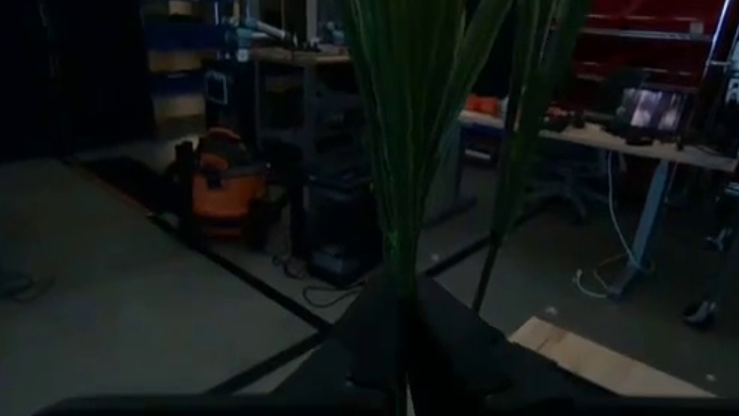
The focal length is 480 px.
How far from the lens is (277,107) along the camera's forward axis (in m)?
3.603

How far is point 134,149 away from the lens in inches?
177.62

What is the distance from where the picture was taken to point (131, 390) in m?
1.715

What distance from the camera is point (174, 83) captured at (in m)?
4.878

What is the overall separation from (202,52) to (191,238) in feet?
9.642

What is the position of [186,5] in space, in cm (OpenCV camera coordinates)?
(-188.0, -208.3, 492.3)

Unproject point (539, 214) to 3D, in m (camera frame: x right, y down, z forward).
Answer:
(1.202, 0.049, 3.435)

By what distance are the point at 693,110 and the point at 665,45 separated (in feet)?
3.147

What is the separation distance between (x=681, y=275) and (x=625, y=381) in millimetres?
2497

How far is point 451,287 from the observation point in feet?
8.110

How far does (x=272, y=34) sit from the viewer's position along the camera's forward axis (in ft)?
12.088

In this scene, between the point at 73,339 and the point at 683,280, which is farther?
the point at 683,280

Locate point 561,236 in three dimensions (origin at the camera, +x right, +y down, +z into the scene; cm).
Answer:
(123.0, 18.7, 310.2)

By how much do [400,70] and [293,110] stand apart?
367.4 centimetres

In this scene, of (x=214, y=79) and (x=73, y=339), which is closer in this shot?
(x=73, y=339)

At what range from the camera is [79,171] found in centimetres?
387.1

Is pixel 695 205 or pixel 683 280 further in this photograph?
pixel 695 205

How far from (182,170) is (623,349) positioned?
2.430m

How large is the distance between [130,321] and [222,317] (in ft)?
1.308

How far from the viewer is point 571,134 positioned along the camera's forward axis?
240.9cm

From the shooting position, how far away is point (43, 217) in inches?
119.07

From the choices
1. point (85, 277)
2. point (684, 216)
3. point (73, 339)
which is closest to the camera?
point (73, 339)

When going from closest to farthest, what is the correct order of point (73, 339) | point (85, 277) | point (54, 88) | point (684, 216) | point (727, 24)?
point (73, 339) → point (85, 277) → point (727, 24) → point (684, 216) → point (54, 88)
